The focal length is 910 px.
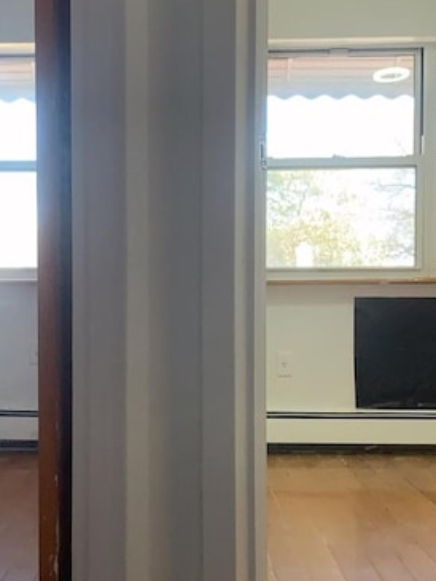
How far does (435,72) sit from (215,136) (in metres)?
3.78

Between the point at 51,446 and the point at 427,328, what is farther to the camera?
the point at 427,328

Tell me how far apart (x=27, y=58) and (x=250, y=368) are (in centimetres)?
386

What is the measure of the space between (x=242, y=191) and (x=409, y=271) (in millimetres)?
3581

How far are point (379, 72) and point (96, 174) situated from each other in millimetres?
3890

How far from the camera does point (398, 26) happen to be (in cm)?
502

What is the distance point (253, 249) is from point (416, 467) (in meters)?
3.23

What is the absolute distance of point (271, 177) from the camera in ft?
16.5

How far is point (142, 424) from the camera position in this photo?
158 centimetres

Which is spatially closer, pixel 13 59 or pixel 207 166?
pixel 207 166

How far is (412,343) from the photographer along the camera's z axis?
5.00m

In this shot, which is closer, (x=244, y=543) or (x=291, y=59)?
(x=244, y=543)

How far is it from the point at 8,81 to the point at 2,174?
0.52 metres

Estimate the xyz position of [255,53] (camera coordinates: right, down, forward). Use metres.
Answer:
(0.06, -0.43, 1.69)

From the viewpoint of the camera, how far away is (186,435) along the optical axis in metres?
1.66

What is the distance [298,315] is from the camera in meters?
5.00

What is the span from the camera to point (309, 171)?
508cm

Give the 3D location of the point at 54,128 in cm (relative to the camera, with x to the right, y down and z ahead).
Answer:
(-29, -29, 162)

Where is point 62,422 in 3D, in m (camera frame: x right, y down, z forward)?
(-0.28, 0.24, 1.58)

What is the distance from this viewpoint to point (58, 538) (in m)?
1.58

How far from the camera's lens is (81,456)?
5.11ft
